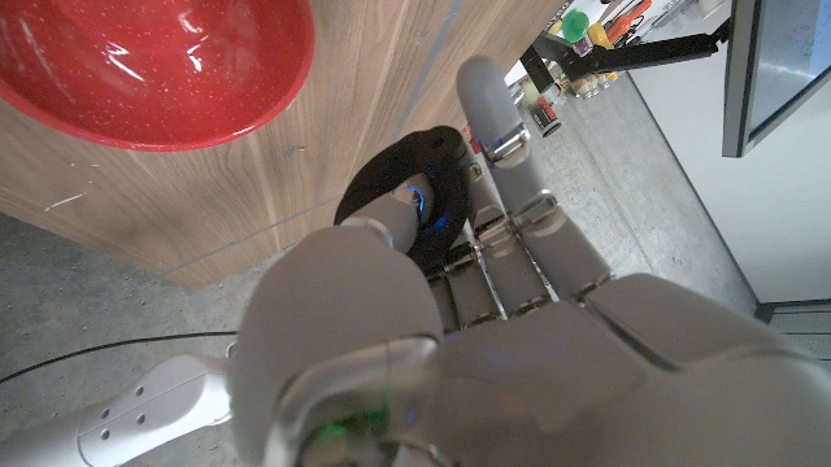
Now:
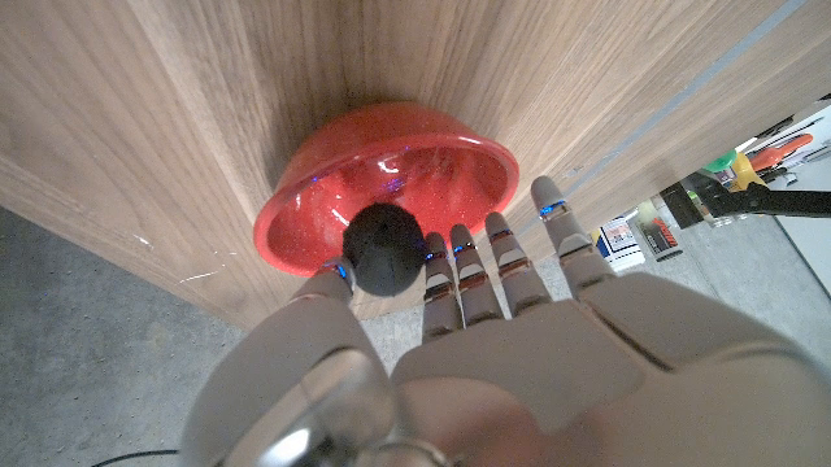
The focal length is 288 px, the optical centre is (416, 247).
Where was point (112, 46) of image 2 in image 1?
out of view
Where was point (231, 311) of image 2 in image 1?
[129, 248]
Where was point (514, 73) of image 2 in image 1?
out of view
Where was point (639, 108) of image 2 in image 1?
out of view
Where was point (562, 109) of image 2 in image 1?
out of view
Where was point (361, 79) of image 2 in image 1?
out of view
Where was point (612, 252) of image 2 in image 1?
hidden
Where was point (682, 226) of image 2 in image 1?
[540, 90]
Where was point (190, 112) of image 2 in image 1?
out of view
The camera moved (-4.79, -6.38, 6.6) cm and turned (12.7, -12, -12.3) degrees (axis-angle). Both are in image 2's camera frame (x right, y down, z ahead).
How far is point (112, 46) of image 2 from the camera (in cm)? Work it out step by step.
Match in image 1: out of view, so can't triangulate
Depth ~ 10.6 cm
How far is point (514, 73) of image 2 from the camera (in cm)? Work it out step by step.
Match in image 1: out of view, so can't triangulate
Depth ~ 17.2 cm
